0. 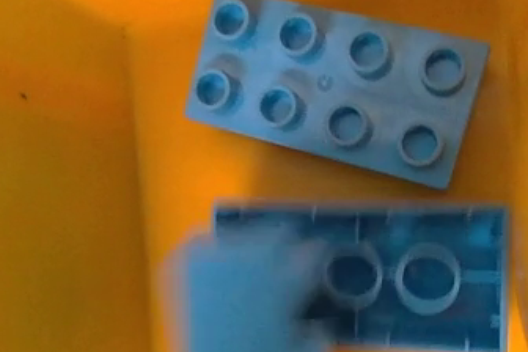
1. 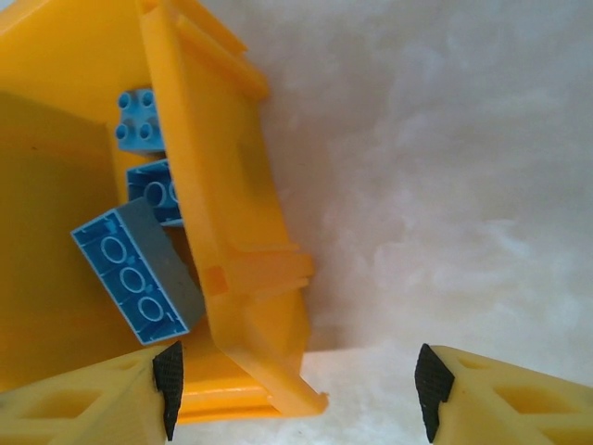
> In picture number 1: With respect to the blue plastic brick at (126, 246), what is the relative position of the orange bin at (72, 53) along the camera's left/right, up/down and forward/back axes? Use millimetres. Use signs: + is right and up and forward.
[-24, 85, -1]
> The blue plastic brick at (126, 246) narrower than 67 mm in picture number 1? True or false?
True.
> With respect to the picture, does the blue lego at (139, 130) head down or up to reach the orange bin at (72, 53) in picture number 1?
up
